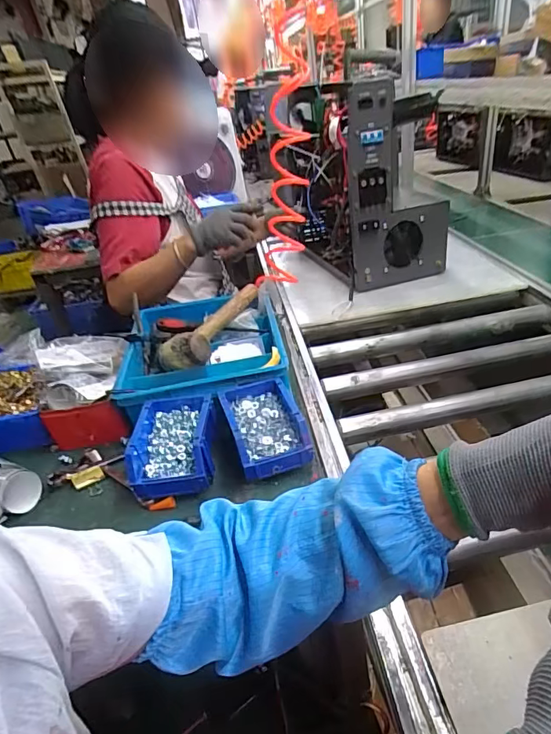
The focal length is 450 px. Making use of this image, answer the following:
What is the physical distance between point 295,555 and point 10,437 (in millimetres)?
665

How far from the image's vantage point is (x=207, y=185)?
8.028ft

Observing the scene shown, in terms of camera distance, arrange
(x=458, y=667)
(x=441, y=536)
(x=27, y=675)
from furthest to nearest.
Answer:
(x=458, y=667)
(x=441, y=536)
(x=27, y=675)

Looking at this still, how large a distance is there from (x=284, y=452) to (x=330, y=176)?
3.546 feet

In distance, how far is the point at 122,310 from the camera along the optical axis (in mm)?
1266

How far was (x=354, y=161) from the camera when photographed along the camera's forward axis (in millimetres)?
1245

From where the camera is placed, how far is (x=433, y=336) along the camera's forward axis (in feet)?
3.56

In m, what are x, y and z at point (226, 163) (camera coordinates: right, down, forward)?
(-0.181, -0.880, 2.490)

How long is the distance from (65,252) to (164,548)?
1.97m

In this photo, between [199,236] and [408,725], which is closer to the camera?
[408,725]

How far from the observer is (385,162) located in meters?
1.22

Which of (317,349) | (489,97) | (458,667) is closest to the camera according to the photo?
(458,667)

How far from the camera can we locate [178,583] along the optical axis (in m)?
0.27

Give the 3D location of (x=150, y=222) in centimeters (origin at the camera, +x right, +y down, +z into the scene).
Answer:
(-27.6, -30.6, 126.0)

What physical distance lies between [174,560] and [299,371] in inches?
27.72

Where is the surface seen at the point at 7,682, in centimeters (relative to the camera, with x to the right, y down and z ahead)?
(-11.9, 14.5, 19.6)

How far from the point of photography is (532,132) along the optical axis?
241.7 centimetres

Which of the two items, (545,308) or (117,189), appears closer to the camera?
(545,308)

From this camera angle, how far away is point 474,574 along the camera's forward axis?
33.97 inches

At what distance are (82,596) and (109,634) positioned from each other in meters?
0.03

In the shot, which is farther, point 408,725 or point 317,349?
point 317,349

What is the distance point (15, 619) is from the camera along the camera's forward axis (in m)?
0.21

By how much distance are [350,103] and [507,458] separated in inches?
44.76
